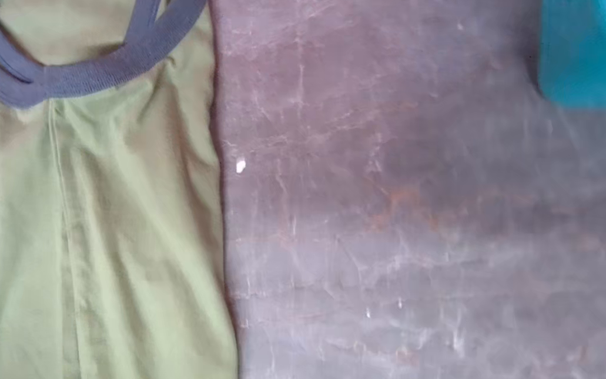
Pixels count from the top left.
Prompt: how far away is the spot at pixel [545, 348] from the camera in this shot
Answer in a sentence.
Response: It's about 23.1 centimeters away.

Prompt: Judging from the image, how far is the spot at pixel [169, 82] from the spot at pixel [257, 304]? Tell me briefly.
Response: About 14.7 centimeters apart.

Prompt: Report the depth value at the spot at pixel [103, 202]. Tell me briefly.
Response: Estimated at 24.1 centimeters.

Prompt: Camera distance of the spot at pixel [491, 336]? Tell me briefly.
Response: About 23.1 centimeters.

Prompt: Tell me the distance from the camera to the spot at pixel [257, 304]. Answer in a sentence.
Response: It's roughly 23.1 centimeters from the lens.

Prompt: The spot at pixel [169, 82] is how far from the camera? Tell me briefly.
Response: 26.0 centimeters from the camera.

